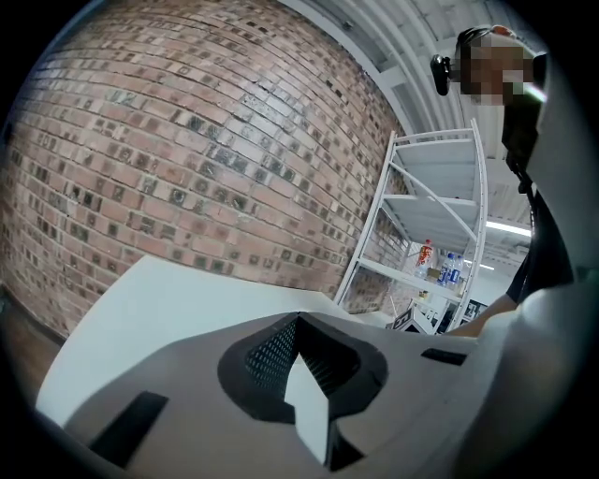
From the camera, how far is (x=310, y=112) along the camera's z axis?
553 millimetres

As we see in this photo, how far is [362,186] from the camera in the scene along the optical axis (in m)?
0.793

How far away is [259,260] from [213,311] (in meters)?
0.251

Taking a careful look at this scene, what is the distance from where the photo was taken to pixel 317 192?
0.637m

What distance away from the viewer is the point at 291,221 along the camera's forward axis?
23.37 inches

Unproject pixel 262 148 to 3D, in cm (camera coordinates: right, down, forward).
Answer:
(-14.6, -35.0, 49.4)

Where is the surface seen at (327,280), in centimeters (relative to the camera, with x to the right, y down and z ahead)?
(15.3, 24.3, 76.2)

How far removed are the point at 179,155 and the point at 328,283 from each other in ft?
2.953

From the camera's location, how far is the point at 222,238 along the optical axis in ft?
1.547

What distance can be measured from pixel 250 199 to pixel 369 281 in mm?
1048

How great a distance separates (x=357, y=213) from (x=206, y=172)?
0.779 m

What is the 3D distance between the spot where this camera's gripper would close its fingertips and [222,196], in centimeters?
48.7

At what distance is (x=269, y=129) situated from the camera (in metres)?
0.489

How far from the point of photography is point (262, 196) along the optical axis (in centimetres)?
52.2

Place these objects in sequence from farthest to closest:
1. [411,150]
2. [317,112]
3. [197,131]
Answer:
[411,150], [317,112], [197,131]

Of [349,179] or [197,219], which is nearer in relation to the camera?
[197,219]

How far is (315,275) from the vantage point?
71.1 cm

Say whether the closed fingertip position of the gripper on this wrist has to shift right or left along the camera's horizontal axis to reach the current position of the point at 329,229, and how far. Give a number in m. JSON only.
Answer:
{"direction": "right", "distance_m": 0.146}

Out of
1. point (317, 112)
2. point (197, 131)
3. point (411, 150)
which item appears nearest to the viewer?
point (197, 131)

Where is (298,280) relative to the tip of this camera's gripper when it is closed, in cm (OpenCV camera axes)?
(-1.6, 15.4, 54.7)

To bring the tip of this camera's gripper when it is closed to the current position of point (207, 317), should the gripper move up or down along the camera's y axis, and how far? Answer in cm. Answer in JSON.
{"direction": "down", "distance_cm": 16.5}

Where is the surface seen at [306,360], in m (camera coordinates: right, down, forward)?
(0.005, 0.090, 0.083)

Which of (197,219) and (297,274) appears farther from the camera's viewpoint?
(297,274)

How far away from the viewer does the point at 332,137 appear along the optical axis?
63.6cm

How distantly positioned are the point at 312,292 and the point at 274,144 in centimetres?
74.9

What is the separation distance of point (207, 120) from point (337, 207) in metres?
0.692
